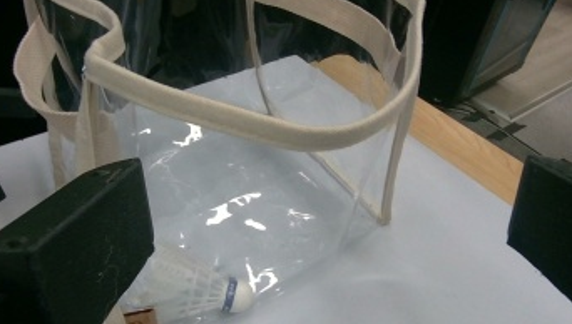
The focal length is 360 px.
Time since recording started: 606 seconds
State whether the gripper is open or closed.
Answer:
Open
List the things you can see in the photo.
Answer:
A clear bag with beige trim and handles, a white shuttlecock, a white and wood-coloured table surface, and two dark gripper fingers are in view.
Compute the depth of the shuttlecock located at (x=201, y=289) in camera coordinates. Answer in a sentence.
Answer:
The z-distance from the camera to the shuttlecock located at (x=201, y=289) is 29.1 centimeters.
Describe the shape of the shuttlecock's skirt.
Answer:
A flared cone
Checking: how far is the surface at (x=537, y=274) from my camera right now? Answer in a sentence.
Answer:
From the viewpoint of this photo, the surface at (x=537, y=274) is 30.1 centimeters away.
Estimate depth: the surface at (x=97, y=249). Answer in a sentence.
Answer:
The estimated depth of the surface at (x=97, y=249) from the camera is 6.9 centimeters.
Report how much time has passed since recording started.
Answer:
606 seconds have passed since recording started.
